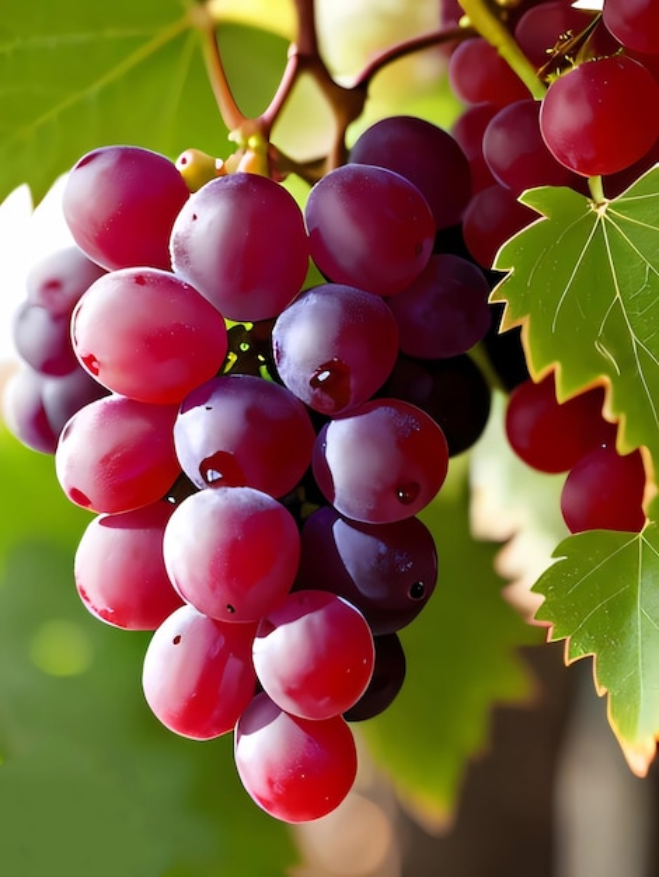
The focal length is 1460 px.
Estimate depth: the purple grape @ (244, 434). (Unit: cm) A rough figure will do.
Answer: 23
Estimate depth: the single grape @ (147, 335). (Unit: cm) A rough figure will do.
Answer: 23
Estimate depth: the red grape @ (293, 761). (Unit: cm) A rough figure will do.
Answer: 23
